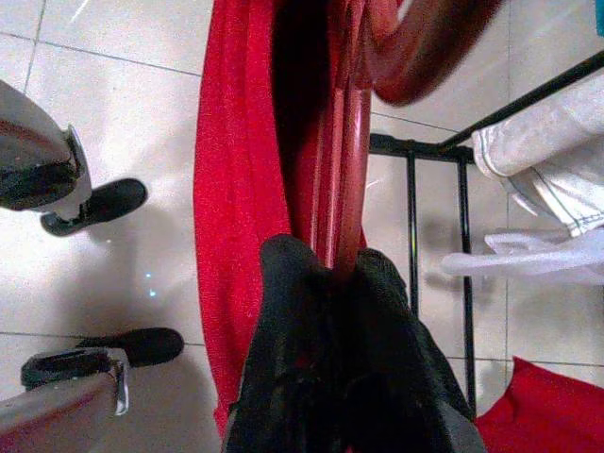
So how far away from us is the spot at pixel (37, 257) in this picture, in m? About 0.657 m from the camera.
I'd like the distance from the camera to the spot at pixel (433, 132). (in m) It's roughly 0.891 m from the lens.
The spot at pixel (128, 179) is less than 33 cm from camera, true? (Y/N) N
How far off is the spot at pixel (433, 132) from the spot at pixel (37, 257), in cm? They're about 84.8 cm apart.
